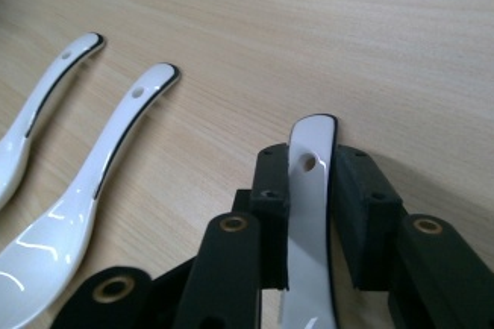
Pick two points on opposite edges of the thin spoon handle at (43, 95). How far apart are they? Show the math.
Real size ≈ 7.1 cm
Endpoints: (12, 134), (94, 33)
Apparent size = √((94 - 12)² + (134 - 33)²) = 130 px
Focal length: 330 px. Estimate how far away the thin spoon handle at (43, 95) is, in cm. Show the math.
Depth = focal length · real size / apparent size = 330 · 7.1 / 130 = 18.0 cm
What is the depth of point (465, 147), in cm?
10.0
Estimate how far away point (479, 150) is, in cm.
9.8
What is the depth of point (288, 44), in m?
0.136
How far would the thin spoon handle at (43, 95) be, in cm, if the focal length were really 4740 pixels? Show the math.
Depth = focal length · real size / apparent size = 4740 · 7.1 / 130 = 258.9 cm
